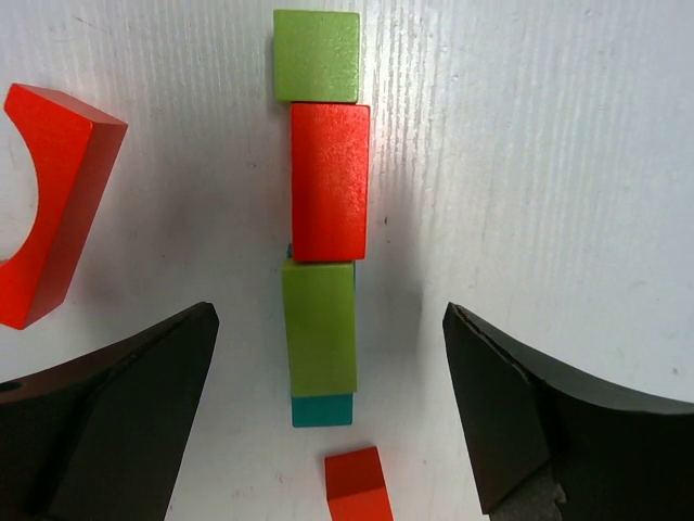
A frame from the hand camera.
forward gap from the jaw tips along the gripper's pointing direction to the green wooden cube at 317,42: 47 millimetres
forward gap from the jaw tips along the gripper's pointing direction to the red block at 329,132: 34 millimetres
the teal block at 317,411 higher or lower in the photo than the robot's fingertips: lower
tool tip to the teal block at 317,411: 49 millimetres
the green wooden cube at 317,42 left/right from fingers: 3 millimetres left
